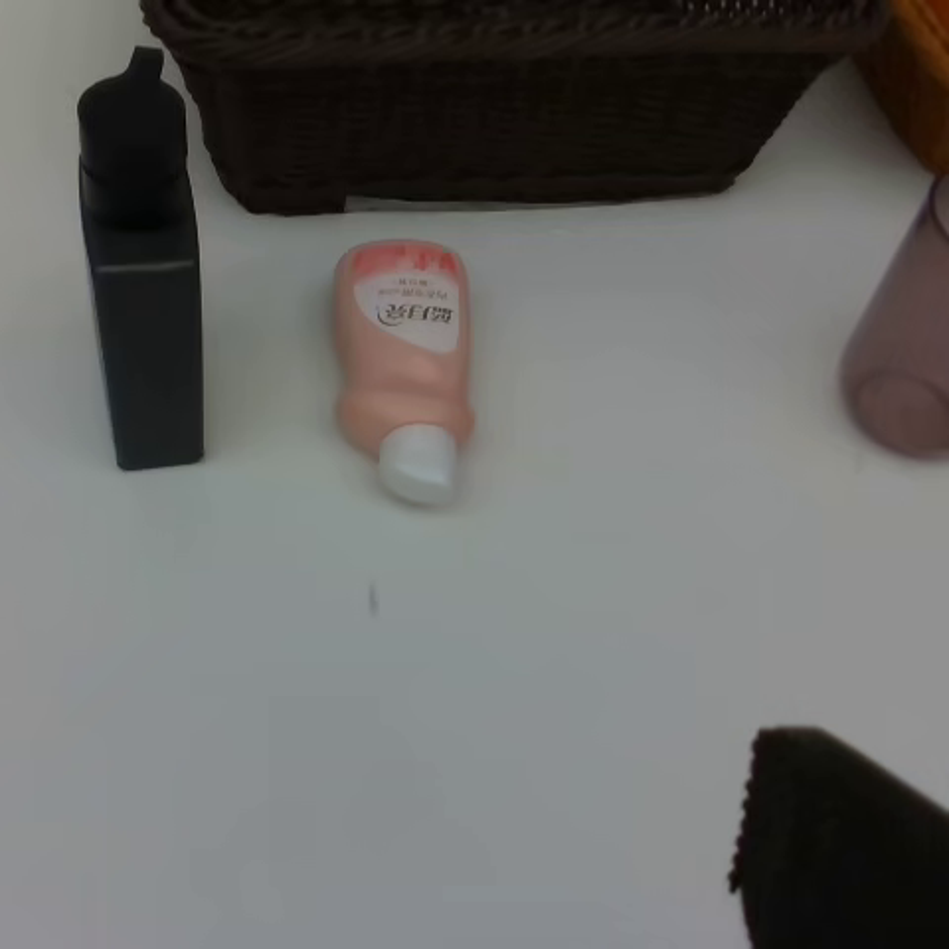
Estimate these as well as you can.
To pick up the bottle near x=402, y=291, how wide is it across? ~0.046 m
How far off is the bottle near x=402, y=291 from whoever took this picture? ~0.466 m
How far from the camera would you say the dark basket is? ~0.471 m
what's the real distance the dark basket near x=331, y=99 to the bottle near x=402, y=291 ~0.080 m
